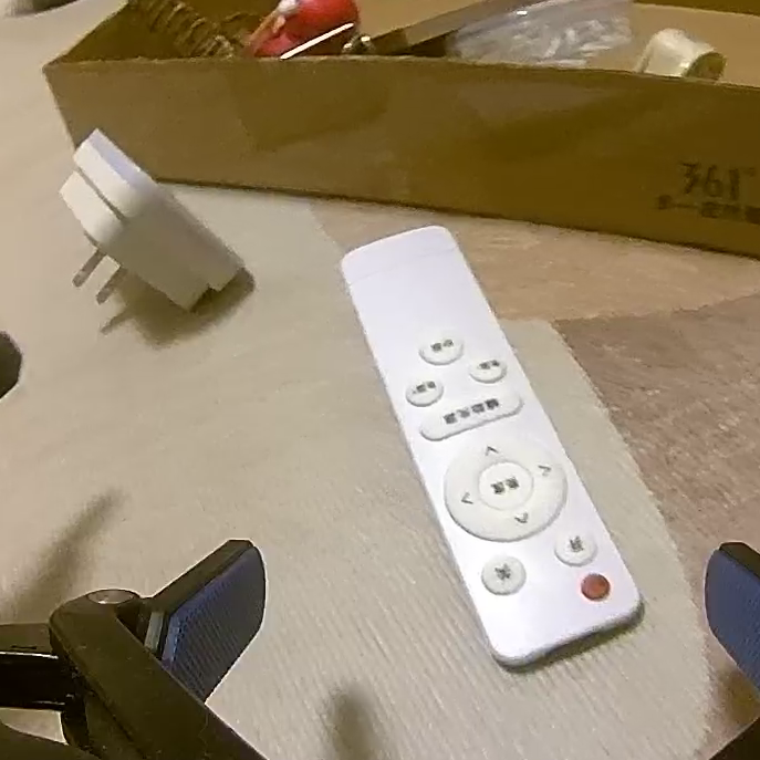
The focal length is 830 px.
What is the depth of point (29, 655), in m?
0.078
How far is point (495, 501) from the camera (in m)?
0.207
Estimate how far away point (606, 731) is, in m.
0.172
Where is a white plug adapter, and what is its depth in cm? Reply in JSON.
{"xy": [134, 227], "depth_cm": 25.3}
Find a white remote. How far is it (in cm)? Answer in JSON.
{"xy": [545, 576], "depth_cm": 19.4}
